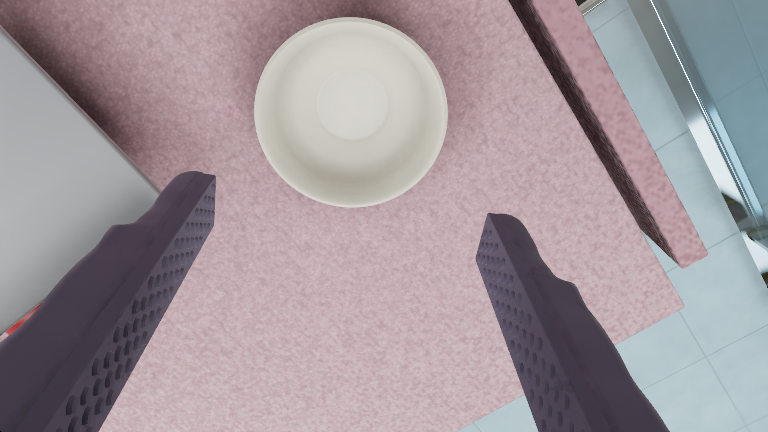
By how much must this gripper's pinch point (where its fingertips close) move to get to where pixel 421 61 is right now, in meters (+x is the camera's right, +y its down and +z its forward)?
(0.029, -0.078, 0.109)

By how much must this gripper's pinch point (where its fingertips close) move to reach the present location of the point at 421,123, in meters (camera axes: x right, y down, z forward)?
(0.031, -0.053, 0.141)

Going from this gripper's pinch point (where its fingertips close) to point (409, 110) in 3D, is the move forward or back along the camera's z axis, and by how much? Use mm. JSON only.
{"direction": "forward", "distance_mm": 144}

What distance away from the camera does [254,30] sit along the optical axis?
303 mm

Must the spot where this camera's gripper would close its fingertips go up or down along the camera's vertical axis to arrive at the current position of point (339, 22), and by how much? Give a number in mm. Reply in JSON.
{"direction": "up", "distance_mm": 94}

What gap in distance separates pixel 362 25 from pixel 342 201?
0.306 ft

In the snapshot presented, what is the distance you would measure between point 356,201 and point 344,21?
0.10 m

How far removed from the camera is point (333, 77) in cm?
30.8

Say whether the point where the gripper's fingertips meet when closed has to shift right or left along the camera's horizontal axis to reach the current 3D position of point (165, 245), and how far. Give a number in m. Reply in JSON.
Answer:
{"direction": "left", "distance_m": 0.038}

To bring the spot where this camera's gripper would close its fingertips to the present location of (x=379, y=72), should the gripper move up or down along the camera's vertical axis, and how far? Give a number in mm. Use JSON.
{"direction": "up", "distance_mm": 80}

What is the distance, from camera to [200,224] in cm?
14.8

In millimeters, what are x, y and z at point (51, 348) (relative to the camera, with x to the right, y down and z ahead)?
(-52, 21, 86)

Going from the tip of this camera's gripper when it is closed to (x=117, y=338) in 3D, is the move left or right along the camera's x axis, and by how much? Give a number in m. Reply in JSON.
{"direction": "left", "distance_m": 0.036}

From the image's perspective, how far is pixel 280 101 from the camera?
0.988ft

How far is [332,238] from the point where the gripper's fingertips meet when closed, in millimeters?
191

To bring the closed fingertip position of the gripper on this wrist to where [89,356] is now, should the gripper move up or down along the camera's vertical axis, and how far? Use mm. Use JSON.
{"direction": "down", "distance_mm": 21}

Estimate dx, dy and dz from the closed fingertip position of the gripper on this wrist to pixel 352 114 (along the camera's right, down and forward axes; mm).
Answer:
(-8, -59, 149)

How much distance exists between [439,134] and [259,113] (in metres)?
0.09

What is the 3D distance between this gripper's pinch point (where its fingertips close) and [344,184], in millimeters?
150

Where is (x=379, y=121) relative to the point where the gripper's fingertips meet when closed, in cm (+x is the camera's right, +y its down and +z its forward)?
(0.7, -5.5, 15.1)
